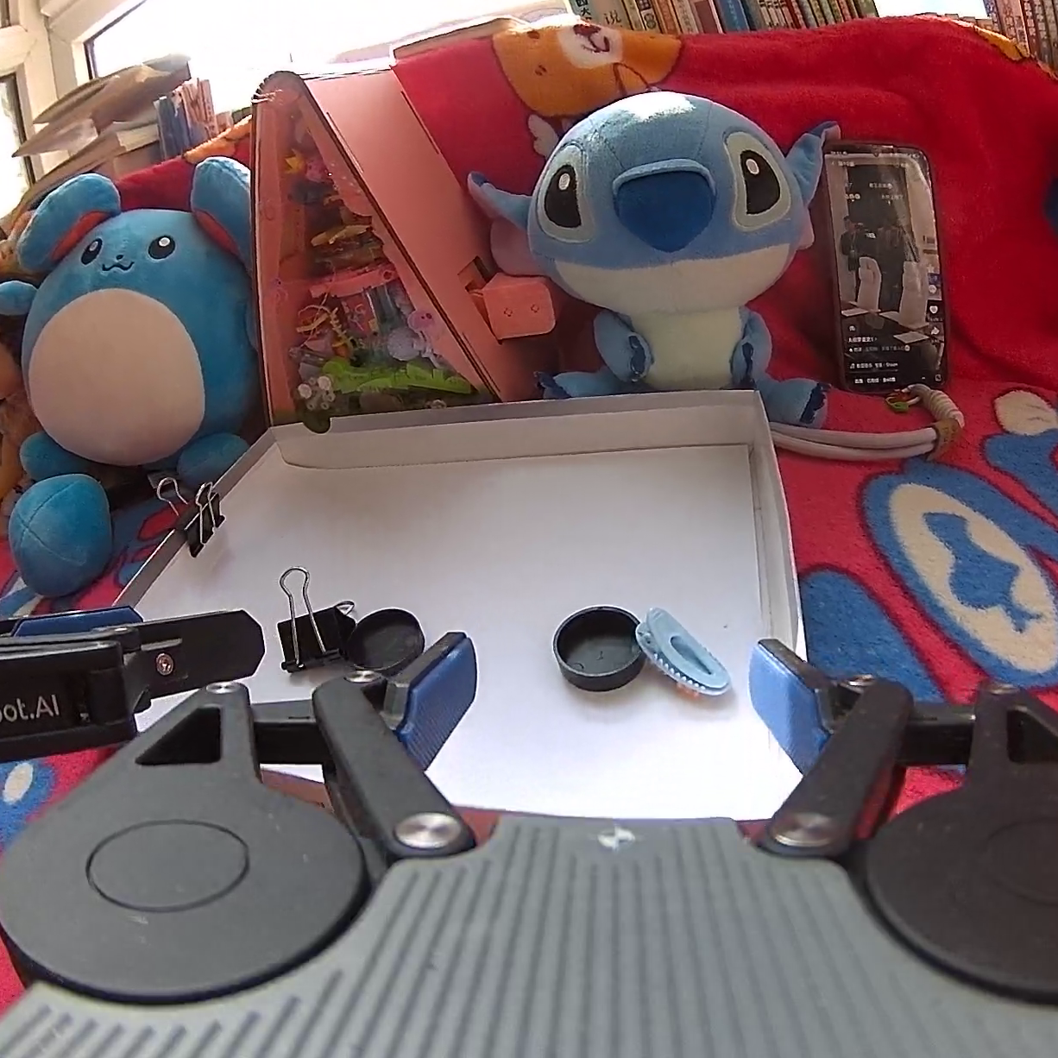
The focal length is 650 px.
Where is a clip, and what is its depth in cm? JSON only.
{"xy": [662, 636], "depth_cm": 22.3}
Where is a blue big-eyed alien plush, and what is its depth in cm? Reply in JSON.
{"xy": [667, 211], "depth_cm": 28.3}
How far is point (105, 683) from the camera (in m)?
0.099
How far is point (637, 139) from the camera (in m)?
0.277
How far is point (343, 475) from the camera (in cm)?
36.8
